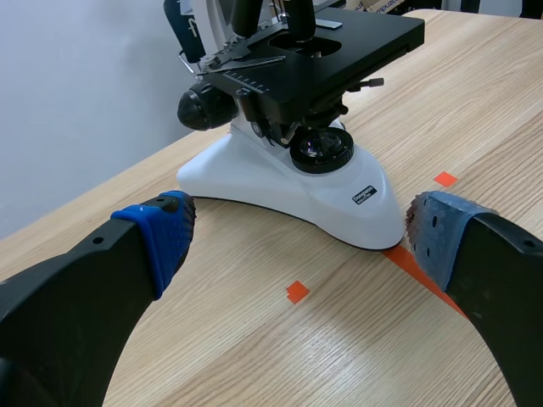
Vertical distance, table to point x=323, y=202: 0.06 metres.
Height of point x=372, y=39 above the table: 0.18 metres.
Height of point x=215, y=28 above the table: 0.20 metres.
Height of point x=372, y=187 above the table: 0.06 metres.
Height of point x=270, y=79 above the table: 0.18 metres.
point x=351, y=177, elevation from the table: 0.06 metres.
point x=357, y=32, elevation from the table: 0.18 metres.
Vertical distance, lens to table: 0.29 metres.
